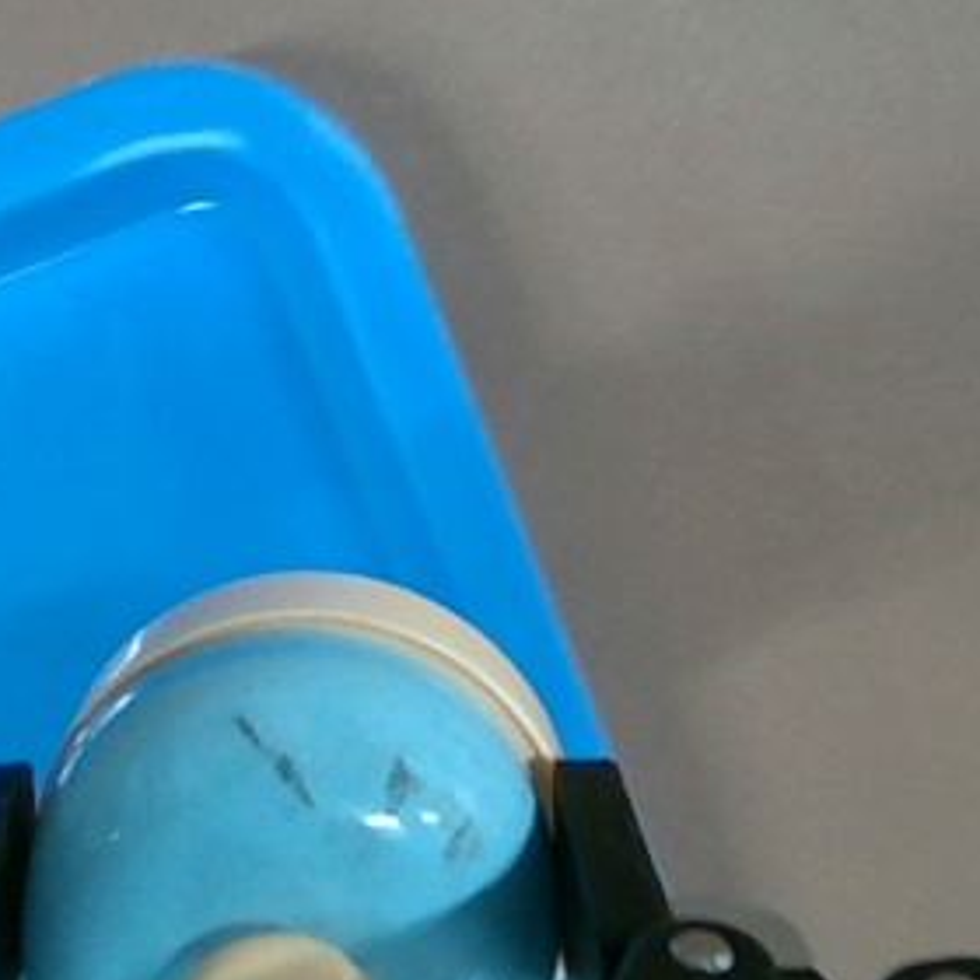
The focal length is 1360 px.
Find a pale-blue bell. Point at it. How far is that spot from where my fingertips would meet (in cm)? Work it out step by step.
Where the fingertips would meet: pixel (289, 820), depth: about 16.4 cm
Pale-blue bell: pixel (302, 747), depth: about 13.3 cm
Ahead = object depth - fingertip depth = 13.3 - 16.4 = -3.1 cm
Right of the fingertips: about 0.3 cm
Down from the fingertips: about -1.9 cm
Total distance = sqrt(ahead^2 + right^2 + down^2) = sqrt((-3.1)^2 + 0.3^2 + (-1.9)^2) = 3.6 cm
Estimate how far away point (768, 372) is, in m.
0.260
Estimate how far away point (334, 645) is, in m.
0.142
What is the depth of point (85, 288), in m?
0.252
